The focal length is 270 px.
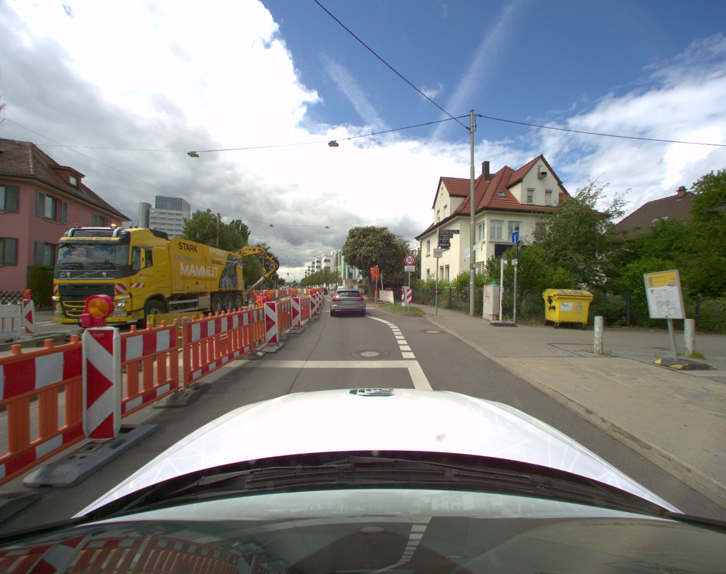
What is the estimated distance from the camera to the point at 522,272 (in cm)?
1139

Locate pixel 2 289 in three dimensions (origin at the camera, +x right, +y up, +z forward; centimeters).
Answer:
(-1995, -23, 1484)

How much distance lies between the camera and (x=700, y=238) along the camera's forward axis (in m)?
16.5

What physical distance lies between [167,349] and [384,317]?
34.4 ft

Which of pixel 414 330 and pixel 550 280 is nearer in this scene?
pixel 414 330

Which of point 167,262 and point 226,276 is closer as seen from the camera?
point 167,262

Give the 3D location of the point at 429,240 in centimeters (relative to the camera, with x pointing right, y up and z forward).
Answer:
(671, 483, 2979)

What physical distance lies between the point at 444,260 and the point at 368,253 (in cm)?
735

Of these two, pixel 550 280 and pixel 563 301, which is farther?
pixel 550 280

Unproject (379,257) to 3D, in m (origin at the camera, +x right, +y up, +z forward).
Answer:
(1.00, 2.43, 23.87)

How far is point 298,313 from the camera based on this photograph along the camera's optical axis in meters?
9.35

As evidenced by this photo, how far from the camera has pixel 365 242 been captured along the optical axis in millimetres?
24551

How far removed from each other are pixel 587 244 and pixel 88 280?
20.9 m

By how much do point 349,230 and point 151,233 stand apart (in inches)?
700

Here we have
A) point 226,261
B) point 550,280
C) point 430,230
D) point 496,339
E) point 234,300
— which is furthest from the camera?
point 430,230

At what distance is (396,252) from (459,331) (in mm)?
17123

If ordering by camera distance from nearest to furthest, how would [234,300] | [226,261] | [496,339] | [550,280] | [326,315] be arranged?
[496,339] → [550,280] → [326,315] → [226,261] → [234,300]

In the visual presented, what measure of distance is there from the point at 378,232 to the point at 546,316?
55.8 feet

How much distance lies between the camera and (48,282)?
14.9 meters

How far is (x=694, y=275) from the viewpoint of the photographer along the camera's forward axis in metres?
15.9

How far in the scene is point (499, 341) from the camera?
7109 mm

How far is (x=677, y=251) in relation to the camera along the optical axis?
18.6 meters

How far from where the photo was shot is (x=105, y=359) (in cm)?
258
